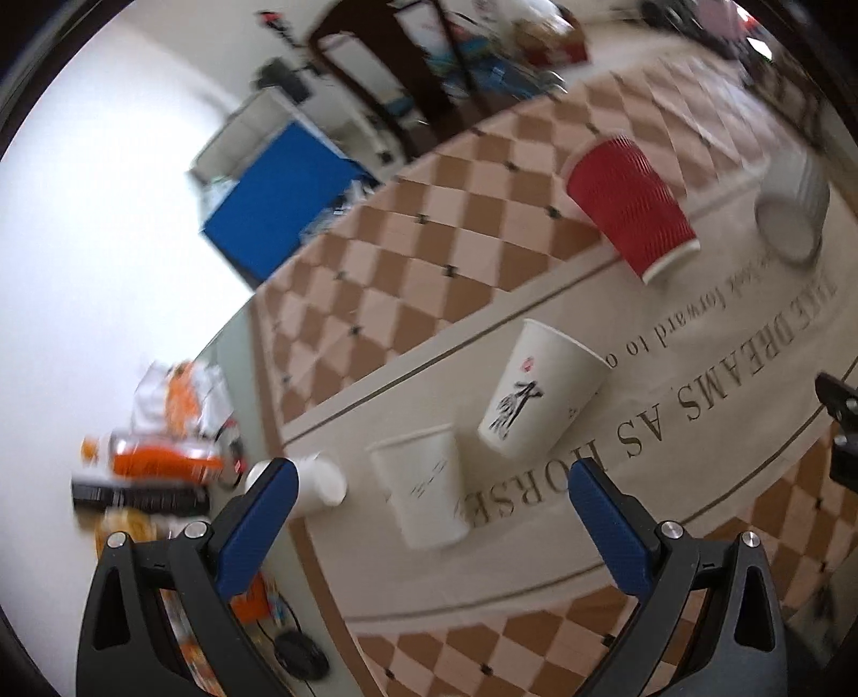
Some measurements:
Taking depth into account, the red ribbed cup @ (629, 206) and the plain white paper cup @ (420, 490) are 10.7 inches apart.
To fit around the plain white paper cup @ (420, 490), the fingers should spread 2.4 inches.
Of the red ribbed cup @ (629, 206) and the small white cup @ (316, 482), the one farther from the camera is the small white cup.
